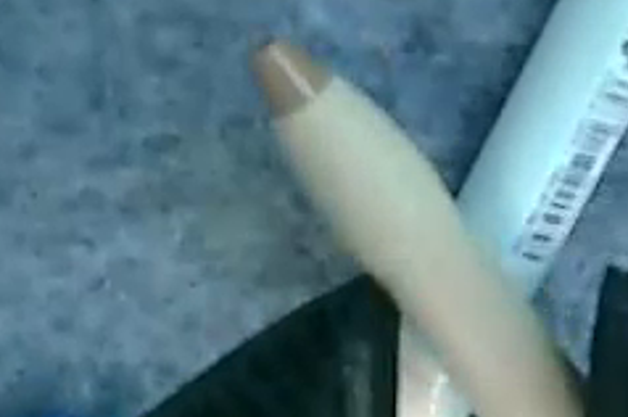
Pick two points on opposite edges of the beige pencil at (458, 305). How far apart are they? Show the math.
Actual span ~ 1.1 cm
Edges: (422, 333), (503, 273)
Span in the image = sqrt((503 - 422)**2 + (333 - 273)**2) = 101 px
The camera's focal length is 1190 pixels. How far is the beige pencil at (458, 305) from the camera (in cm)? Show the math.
Distance from the camera = focal length * actual span / span in the image = 1190 * 1.1 / 101 = 13.0 cm
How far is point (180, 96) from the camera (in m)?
0.13
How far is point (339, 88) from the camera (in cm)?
12.4
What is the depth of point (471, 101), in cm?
13.1
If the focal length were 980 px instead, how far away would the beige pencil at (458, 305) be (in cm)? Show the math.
Distance from the camera = focal length * actual span / span in the image = 980 * 1.1 / 101 = 10.7 cm
